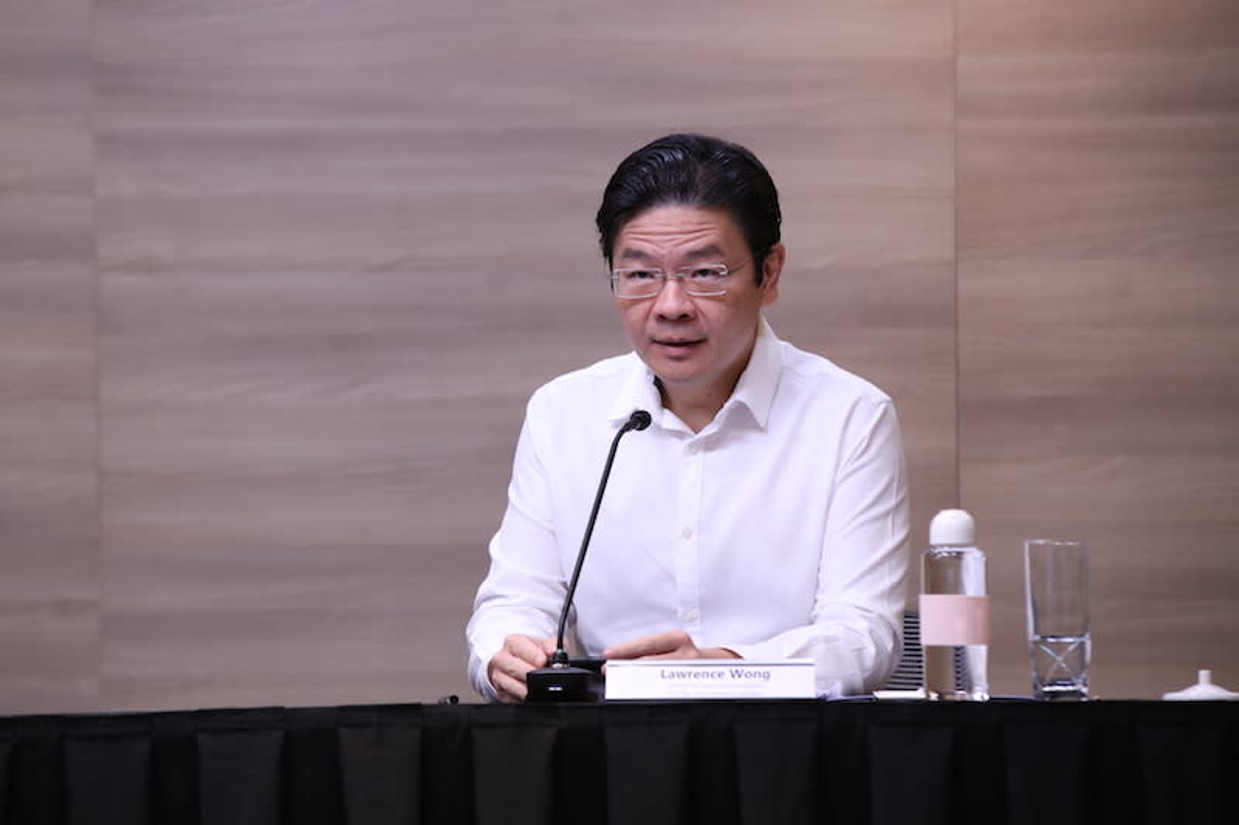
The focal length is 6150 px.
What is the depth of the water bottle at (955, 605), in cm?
568.6
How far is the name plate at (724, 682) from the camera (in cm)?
556.8
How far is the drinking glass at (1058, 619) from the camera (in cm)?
567.6
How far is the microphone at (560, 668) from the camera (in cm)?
560.4
